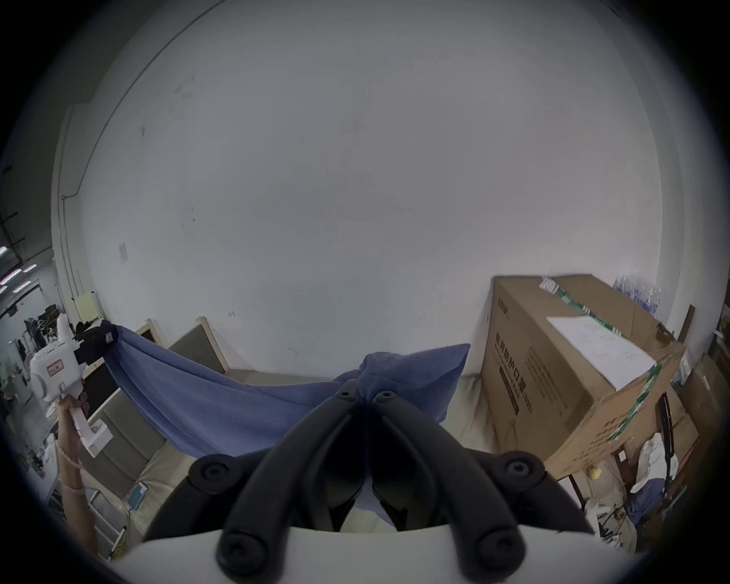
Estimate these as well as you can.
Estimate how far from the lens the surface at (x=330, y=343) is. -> 38.0 in or so.
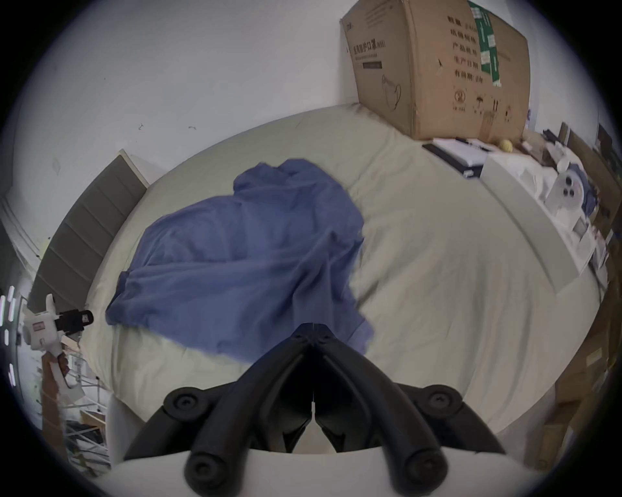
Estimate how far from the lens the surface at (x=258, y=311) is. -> 8.2 in or so.
